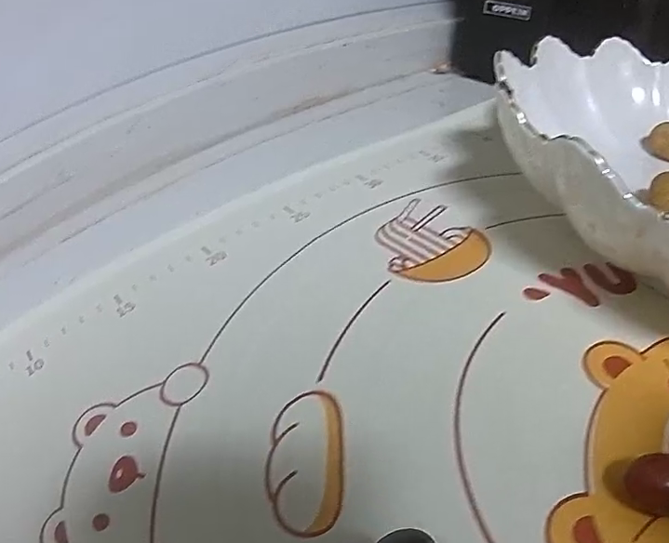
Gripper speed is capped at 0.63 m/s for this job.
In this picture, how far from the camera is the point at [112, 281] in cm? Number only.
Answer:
26.9
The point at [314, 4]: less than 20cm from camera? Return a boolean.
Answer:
false
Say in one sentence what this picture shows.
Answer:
It shows a pale cartoon-printed mat with a white scalloped bowl of round yellowish-brown items on its right side and a dark red rounded object lower down.
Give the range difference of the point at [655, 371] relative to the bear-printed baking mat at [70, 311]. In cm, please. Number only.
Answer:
-6.6
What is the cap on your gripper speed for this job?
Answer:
0.63 m/s
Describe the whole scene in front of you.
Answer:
A pale mat printed with cartoon bears, bread, a bowl of noodles and a number scale lies on a surface beside a white ledge. At the right, a white bowl with a wavy, metallic-looking rim holds some round, yellowish-brown items, and a dark red, rounded object rests on the printed orange bear. Part of a black object with a small label shows at the top.
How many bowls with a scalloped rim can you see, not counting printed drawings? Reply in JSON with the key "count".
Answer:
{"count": 1}
